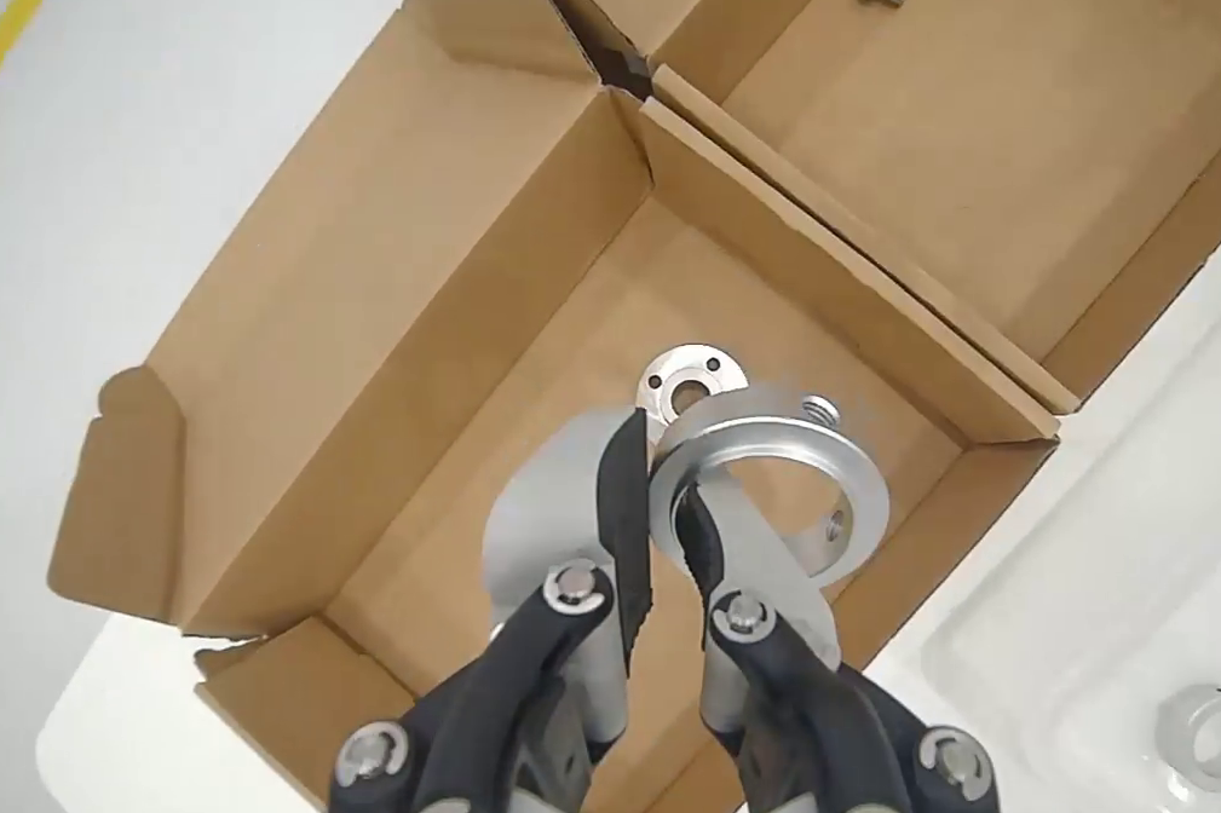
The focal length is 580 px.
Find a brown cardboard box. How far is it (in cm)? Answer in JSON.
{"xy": [471, 259], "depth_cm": 24.0}
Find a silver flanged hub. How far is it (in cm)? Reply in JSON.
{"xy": [697, 370], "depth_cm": 27.9}
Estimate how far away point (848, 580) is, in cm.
28.3
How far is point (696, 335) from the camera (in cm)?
29.0
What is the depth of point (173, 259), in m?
1.087
